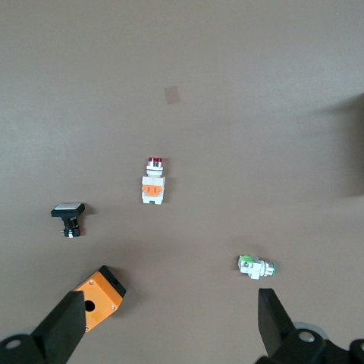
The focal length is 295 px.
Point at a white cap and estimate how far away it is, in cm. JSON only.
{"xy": [69, 218], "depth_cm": 53.1}
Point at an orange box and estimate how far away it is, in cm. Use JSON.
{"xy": [99, 298], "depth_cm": 50.7}
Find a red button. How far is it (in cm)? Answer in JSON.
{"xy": [153, 183], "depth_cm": 52.0}
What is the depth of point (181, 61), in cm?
51.6
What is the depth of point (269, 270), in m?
0.54
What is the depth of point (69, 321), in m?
0.13
